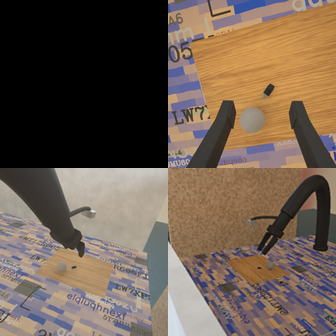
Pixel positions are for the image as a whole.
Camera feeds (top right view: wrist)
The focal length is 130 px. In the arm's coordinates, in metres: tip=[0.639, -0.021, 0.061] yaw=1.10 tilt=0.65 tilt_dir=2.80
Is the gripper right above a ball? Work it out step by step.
Ball: at (252, 120)
Where the gripper would land, going straight down: (267, 92)
Offset right in the picture ~ -0.020 m
Offset up in the picture ~ -0.037 m
Picture right, in the arm's axes = (cos(yaw), sin(yaw)) = (cos(1.10), sin(1.10)) = (0.454, 0.891)
Picture up, in the arm's axes = (-sin(yaw), cos(yaw)) = (-0.891, 0.454)
Move = offset right * picture right + offset up * picture up = -0.020 * (0.454, 0.891) + (-0.037) * (-0.891, 0.454) = (0.024, -0.035) m
Target = tip + move = (0.639, -0.021) + (0.024, -0.035) = (0.663, -0.056) m
Length of the move = sqrt(0.024**2 + (-0.035)**2) = 0.042 m
Lined up (within 0.02 m)? 0.042 >= 0.02, so no
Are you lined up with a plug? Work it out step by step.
Plug: at (268, 90)
Where the gripper would land, going straight down: (267, 92)
Offset right in the picture ~ 0.002 m
Offset up in the picture ~ 0.003 m
Picture right, in the arm's axes = (cos(yaw), sin(yaw)) = (cos(1.10), sin(1.10)) = (0.454, 0.891)
Picture up, in the arm's axes = (-sin(yaw), cos(yaw)) = (-0.891, 0.454)
Move = offset right * picture right + offset up * picture up = 0.002 * (0.454, 0.891) + 0.003 * (-0.891, 0.454) = (-0.002, 0.003) m
Target = tip + move = (0.639, -0.021) + (-0.002, 0.003) = (0.637, -0.018) m
Length of the move = sqrt((-0.002)**2 + 0.003**2) = 0.004 m
Lined up (within 0.02 m)? 0.004 < 0.02, so yes
